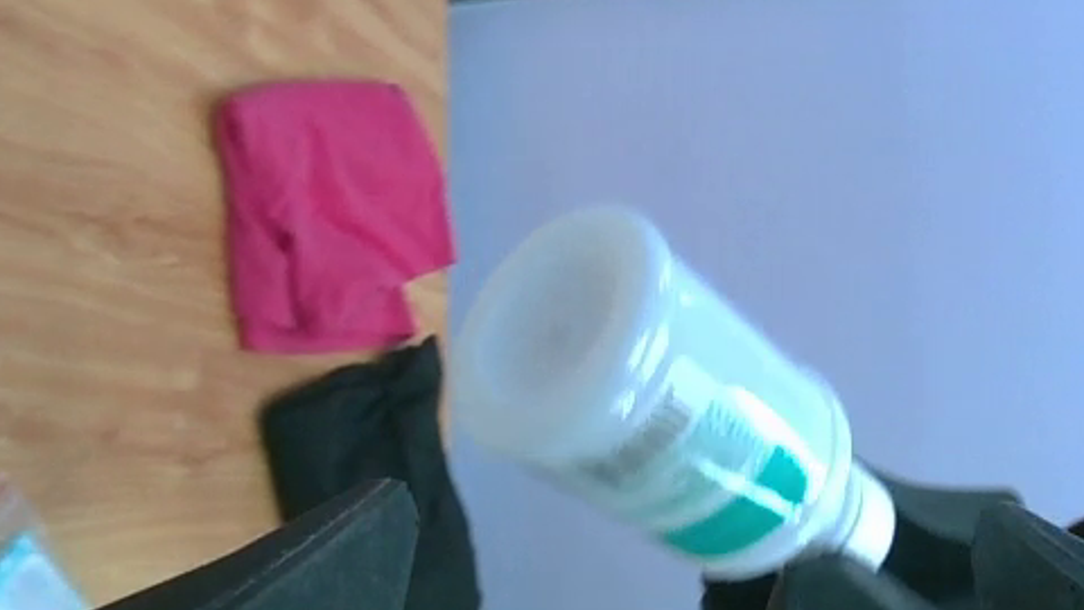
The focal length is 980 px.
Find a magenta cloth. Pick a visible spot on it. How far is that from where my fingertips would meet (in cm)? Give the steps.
Where the fingertips would meet: pixel (685, 504), depth ≈ 14.9 cm
Magenta cloth: pixel (330, 163), depth ≈ 64.2 cm
Ahead = object depth - fingertip depth = 64.2 - 14.9 = 49.3 cm
Right of the fingertips ≈ -23.7 cm
Down from the fingertips ≈ -16.3 cm
Straight-line distance = sqrt(ahead^2 + right^2 + down^2) = sqrt(49.3^2 + (-23.7)^2 + (-16.3)^2) = 57.1 cm
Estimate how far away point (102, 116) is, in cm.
48.1
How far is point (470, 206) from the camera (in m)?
0.964
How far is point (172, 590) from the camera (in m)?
0.097
